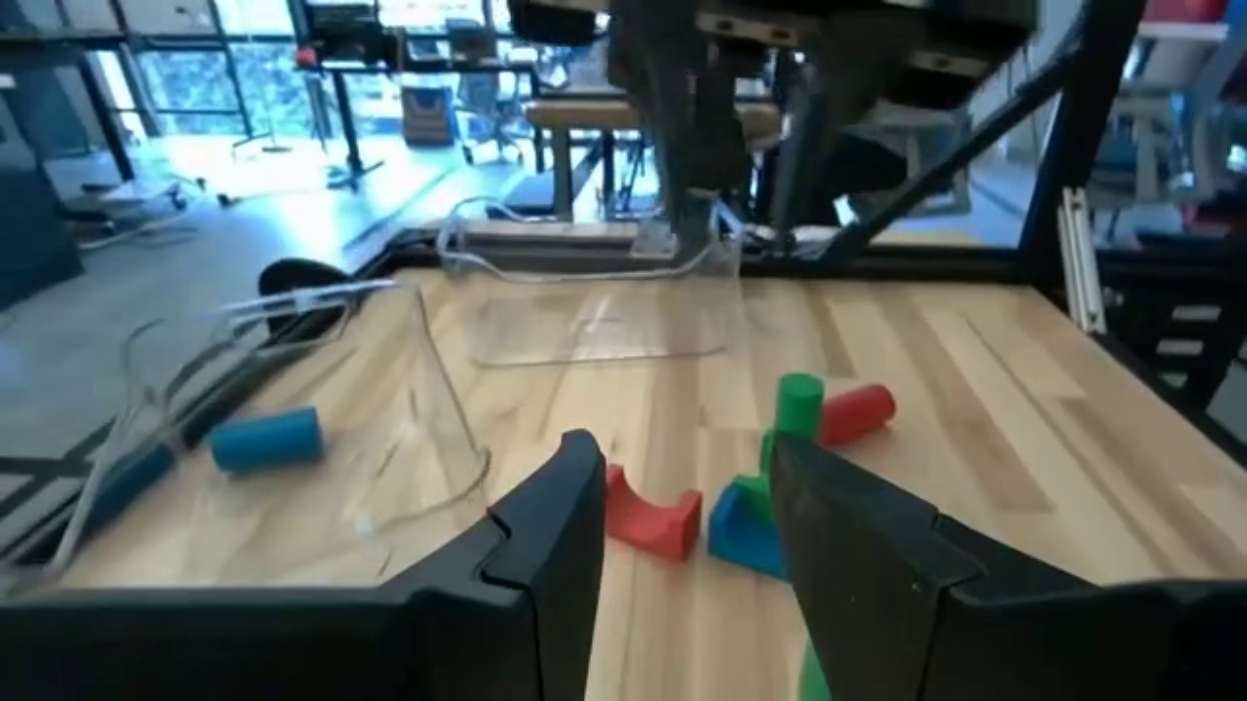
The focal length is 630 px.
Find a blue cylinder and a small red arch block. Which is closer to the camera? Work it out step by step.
Blue cylinder: at (269, 441), depth ≈ 41.2 cm
Small red arch block: at (659, 528), depth ≈ 36.0 cm
Compare the depths: 36.0 < 41.2
Closer to the camera: small red arch block
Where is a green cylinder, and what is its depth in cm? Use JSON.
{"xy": [799, 398], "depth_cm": 38.9}
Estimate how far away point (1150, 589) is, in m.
0.038
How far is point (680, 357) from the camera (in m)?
0.552
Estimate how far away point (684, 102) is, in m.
0.207
